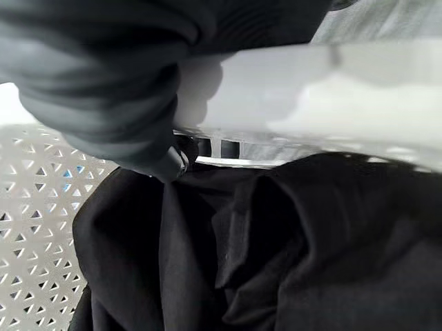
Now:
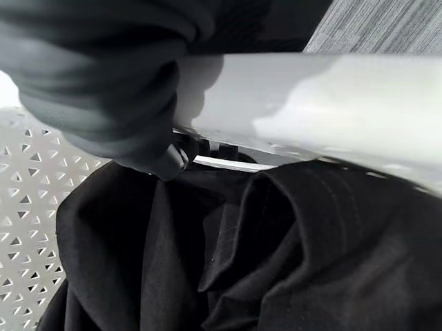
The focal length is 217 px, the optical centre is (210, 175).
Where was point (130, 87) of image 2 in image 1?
on the gripper
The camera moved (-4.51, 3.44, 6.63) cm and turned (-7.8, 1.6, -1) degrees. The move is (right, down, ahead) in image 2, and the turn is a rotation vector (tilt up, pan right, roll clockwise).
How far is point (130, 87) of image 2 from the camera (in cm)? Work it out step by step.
Same point in image 1: it moves with the camera, so can't triangulate
Estimated depth ≈ 5.4 cm
